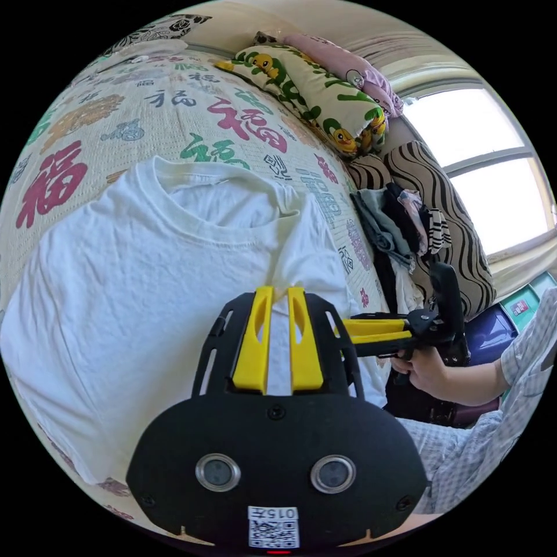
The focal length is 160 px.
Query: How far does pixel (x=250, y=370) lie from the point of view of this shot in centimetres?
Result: 6 centimetres
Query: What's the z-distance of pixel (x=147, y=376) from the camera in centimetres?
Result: 8 centimetres
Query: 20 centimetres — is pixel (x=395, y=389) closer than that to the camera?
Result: no
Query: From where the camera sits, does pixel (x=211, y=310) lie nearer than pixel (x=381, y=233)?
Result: yes
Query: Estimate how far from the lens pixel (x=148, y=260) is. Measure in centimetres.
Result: 10 centimetres
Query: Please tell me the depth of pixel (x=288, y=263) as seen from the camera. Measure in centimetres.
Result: 18 centimetres
